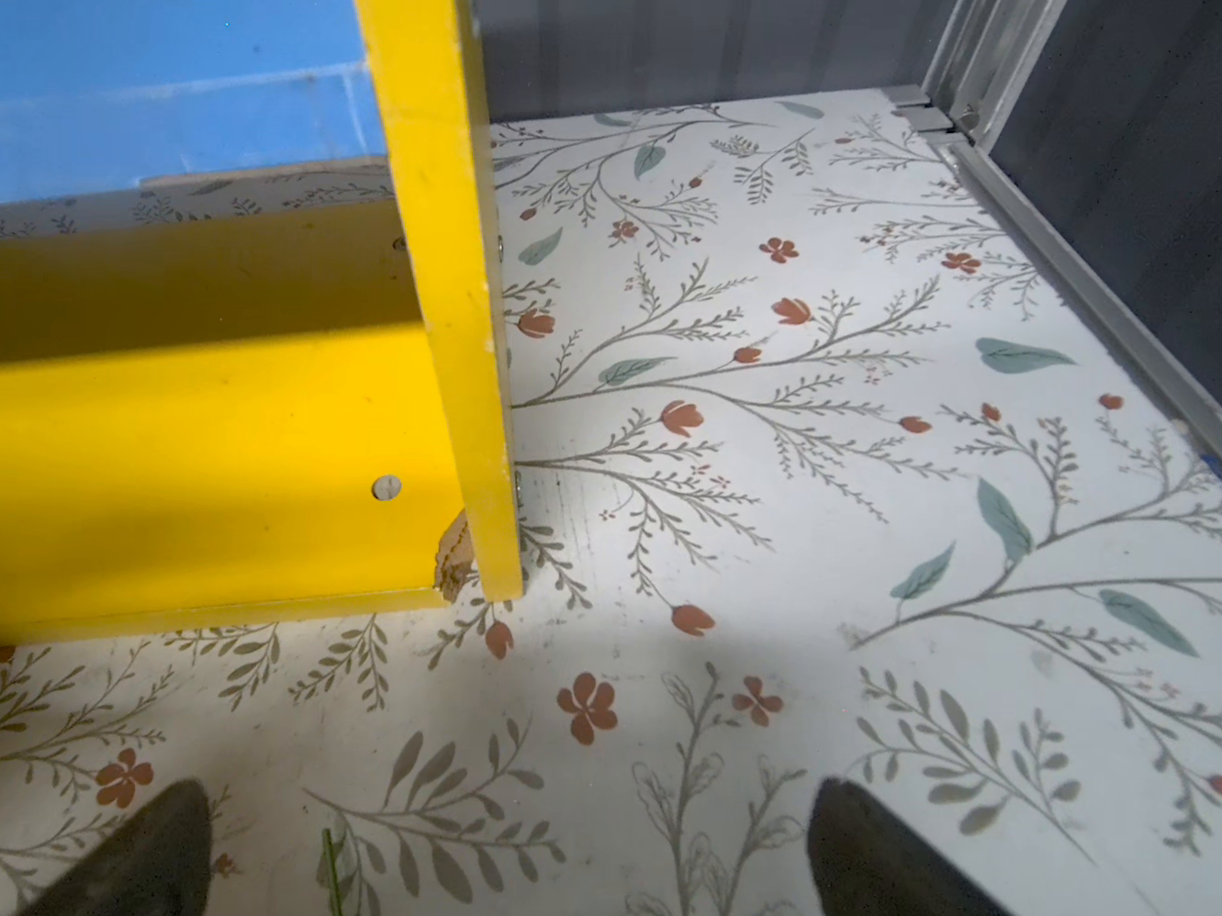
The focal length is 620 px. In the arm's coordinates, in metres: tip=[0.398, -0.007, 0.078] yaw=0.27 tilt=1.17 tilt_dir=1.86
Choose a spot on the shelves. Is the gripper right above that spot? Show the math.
Shelves: pixel (465, 355)
Spot straight below the gripper: (537, 894)
Gap right in the image ≈ -0.010 m
Gap up in the image ≈ 0.067 m
Image right, in the arm's axes = (cos(yaw), sin(yaw)) = (cos(0.27), sin(0.27)) = (0.964, 0.267)
Image up, in the arm's axes = (-sin(yaw), cos(yaw)) = (-0.267, 0.964)
Move = gap right × image right + gap up × image up = -0.010 × (0.964, 0.267) + 0.067 × (-0.267, 0.964) = (-0.028, 0.062) m
New position = tip + move = (0.398, -0.007) + (-0.028, 0.062) = (0.370, 0.055) m
Distance to move = √((-0.028)² + 0.062²) = 0.068 m
Lined up (within 0.02 m)? 0.068 ≥ 0.02, so no
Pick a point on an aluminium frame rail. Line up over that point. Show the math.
Aluminium frame rail: pixel (1192, 384)
Spot straight below the gripper: (537, 894)
Gap right in the image ≈ 0.278 m
Gap up in the image ≈ 0.172 m
Image right, in the arm's axes = (cos(yaw), sin(yaw)) = (cos(0.27), sin(0.27)) = (0.964, 0.267)
Image up, in the arm's axes = (-sin(yaw), cos(yaw)) = (-0.267, 0.964)
Move = gap right × image right + gap up × image up = 0.278 × (0.964, 0.267) + 0.172 × (-0.267, 0.964) = (0.222, 0.240) m
New position = tip + move = (0.398, -0.007) + (0.222, 0.240) = (0.620, 0.233) m
Distance to move = √(0.222² + 0.240²) = 0.327 m
Lined up before moving (within 0.02 m)? 0.327 ≥ 0.02, so no
